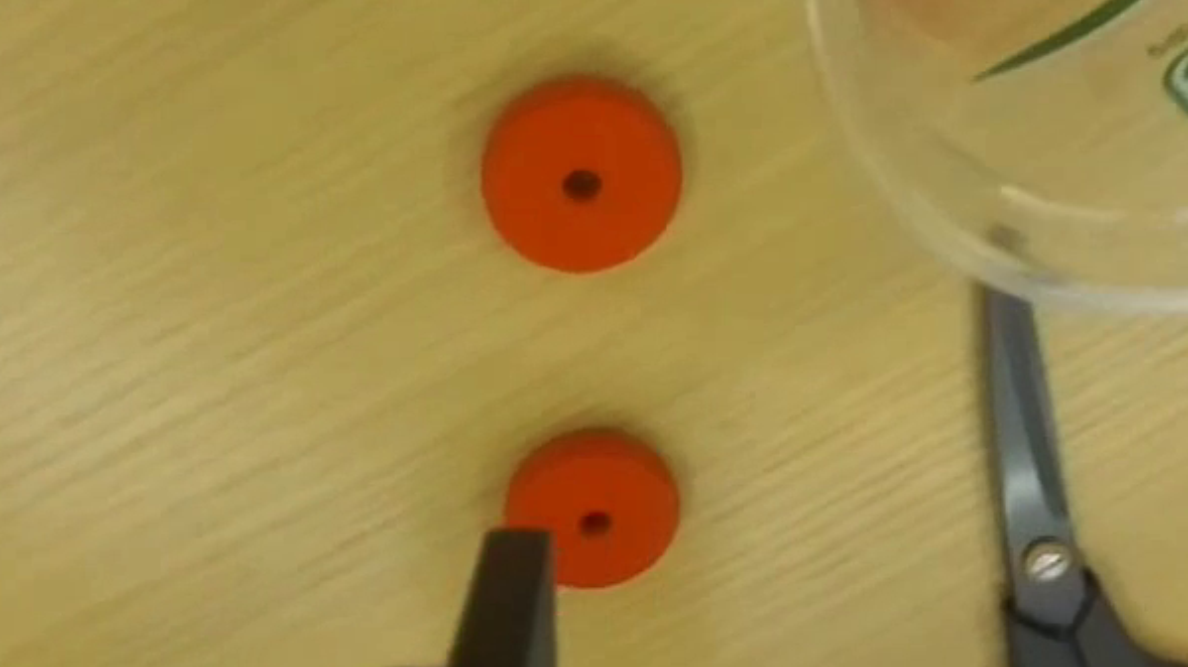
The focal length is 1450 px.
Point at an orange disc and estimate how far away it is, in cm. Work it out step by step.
Location: (584, 177)
Endpoints: (482, 174), (681, 174)
Span in pixels = 681 − 482 = 199 px
Actual span ≈ 3.6 cm
Distance from the camera = focal length × actual span / span in pixels = 1450 × 3.6 / 199 = 26.2 cm
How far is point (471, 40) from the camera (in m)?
0.259
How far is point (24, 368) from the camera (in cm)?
28.1
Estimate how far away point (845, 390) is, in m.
0.311
